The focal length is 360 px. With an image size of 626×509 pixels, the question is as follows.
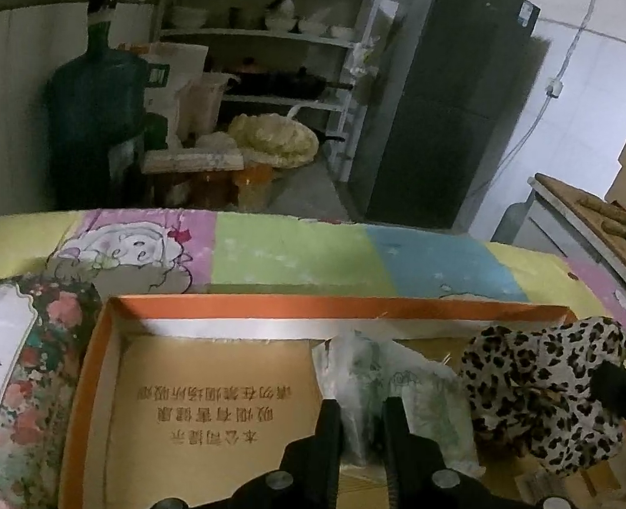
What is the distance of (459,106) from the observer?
1631mm

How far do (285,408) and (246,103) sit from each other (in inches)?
69.38

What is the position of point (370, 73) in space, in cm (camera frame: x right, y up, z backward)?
(27.9, 100.6, -179.3)

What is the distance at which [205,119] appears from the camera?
1213 mm

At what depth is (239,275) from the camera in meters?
0.240

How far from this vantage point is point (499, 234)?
138.4 cm

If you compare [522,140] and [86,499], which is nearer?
[86,499]

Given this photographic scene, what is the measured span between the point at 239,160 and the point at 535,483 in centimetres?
83.1

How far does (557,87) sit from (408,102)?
0.799 metres

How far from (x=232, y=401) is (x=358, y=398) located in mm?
71

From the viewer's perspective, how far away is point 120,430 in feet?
0.440

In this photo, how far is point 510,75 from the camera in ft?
4.989

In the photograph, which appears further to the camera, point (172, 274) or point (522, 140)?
point (522, 140)

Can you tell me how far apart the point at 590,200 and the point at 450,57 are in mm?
1011

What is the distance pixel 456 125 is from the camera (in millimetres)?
1702

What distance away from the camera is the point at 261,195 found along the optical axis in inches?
34.54

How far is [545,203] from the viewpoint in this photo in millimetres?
939

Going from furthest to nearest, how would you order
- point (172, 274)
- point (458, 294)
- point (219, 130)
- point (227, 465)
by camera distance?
1. point (219, 130)
2. point (458, 294)
3. point (172, 274)
4. point (227, 465)

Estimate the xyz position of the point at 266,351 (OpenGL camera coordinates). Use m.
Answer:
(-0.025, -0.050, -0.183)

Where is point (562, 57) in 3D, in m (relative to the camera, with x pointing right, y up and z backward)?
(1.212, 1.106, -1.338)

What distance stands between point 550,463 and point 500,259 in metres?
0.234

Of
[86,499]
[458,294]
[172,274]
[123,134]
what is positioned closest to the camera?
[86,499]

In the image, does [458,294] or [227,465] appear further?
[458,294]
